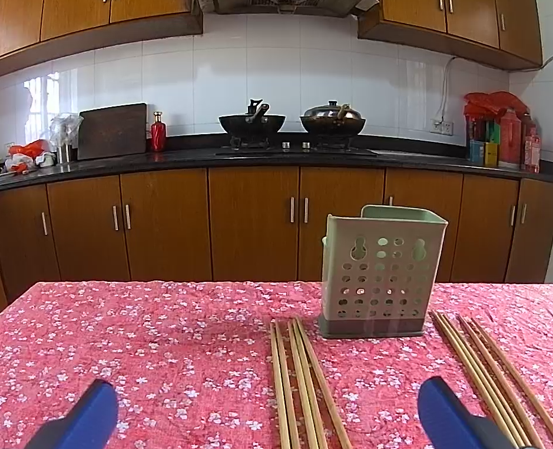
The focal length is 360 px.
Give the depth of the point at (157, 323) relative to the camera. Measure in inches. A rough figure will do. About 17 inches.
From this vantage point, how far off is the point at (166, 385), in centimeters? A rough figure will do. About 31 centimeters.
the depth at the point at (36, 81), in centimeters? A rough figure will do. About 179 centimeters.
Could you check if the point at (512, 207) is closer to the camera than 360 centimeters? Yes.
